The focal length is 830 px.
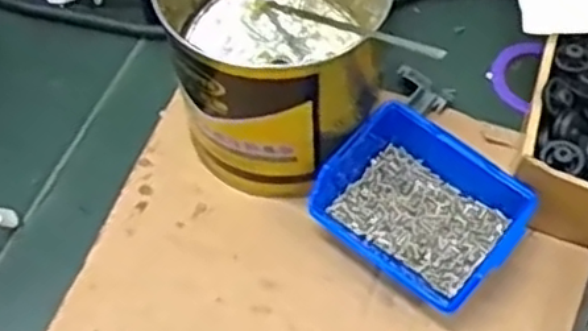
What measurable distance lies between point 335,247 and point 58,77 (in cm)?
20.8

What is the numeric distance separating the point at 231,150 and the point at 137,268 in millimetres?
85

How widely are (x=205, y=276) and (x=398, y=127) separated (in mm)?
142

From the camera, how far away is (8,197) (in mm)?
504

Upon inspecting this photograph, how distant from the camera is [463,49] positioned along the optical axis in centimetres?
55.9

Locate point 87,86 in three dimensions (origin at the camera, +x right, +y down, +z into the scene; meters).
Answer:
(-0.126, -0.049, 0.547)

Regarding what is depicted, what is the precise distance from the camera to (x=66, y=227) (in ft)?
1.63

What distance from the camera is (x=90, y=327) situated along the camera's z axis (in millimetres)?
468

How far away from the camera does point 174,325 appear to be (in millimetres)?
468

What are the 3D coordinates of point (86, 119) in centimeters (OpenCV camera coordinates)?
(-12.4, -2.7, 53.4)

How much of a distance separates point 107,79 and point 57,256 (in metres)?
0.12

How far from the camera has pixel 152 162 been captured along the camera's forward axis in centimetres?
51.9

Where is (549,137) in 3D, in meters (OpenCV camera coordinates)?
(0.142, -0.016, 0.450)

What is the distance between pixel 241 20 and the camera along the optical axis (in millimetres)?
501

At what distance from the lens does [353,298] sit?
468mm

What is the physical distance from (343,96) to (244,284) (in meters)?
0.12

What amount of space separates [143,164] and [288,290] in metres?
0.12

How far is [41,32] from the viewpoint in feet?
1.88
